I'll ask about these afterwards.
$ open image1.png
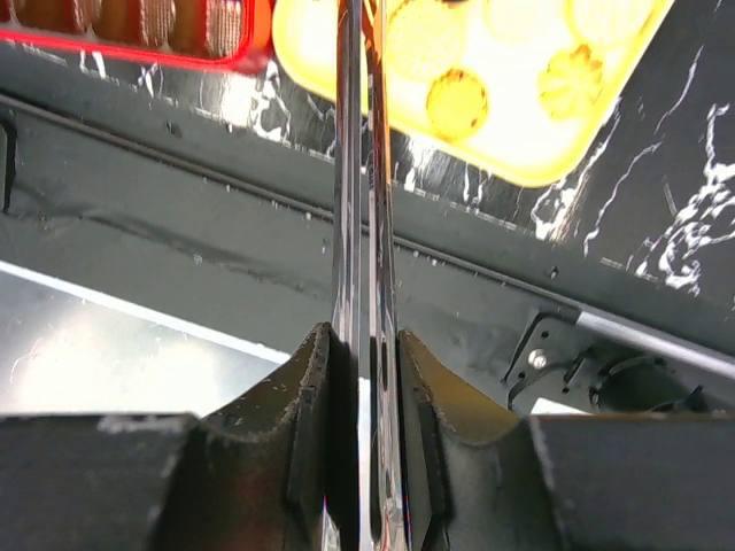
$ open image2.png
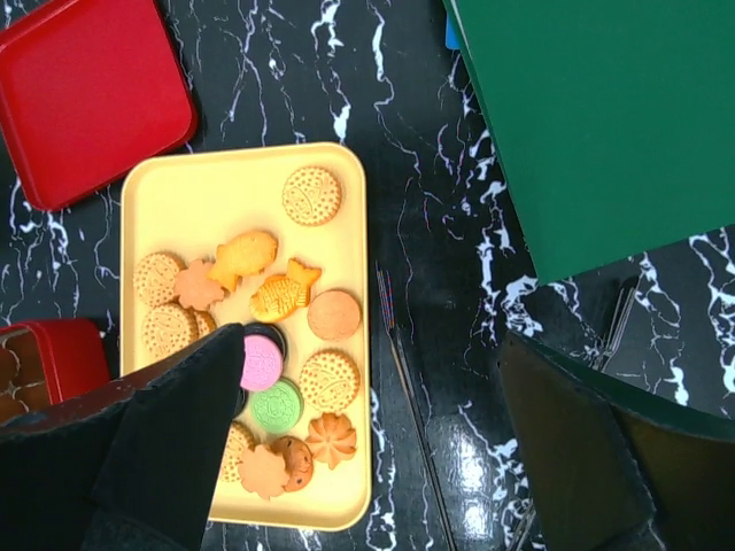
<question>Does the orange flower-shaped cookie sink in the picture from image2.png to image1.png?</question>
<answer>no</answer>
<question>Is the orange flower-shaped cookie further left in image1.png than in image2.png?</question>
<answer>no</answer>
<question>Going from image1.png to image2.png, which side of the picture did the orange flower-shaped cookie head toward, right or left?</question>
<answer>left</answer>
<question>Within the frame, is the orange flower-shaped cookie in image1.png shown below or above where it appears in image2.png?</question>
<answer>above</answer>
